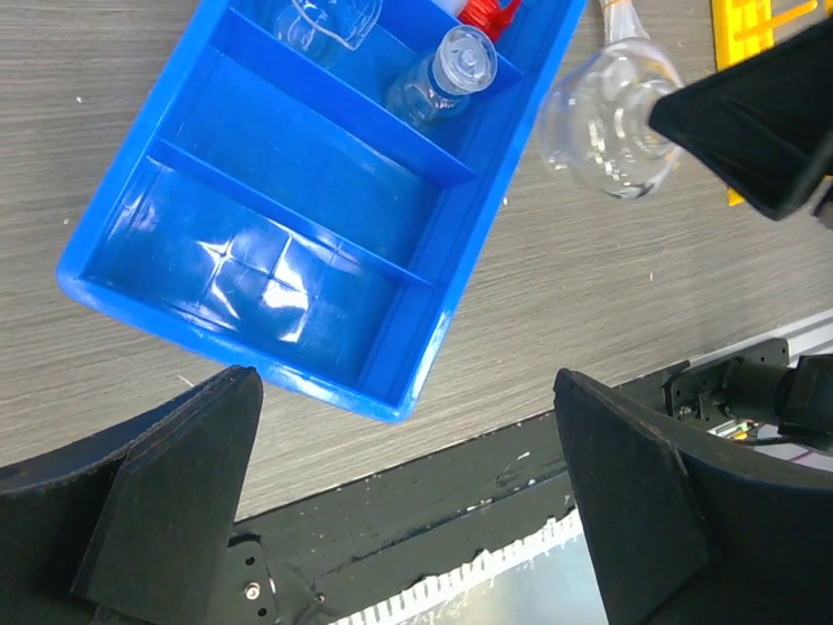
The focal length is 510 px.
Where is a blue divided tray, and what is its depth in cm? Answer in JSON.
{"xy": [273, 227], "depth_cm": 34.9}
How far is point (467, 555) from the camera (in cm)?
43.5
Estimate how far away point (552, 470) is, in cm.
47.1
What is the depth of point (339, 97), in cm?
32.1
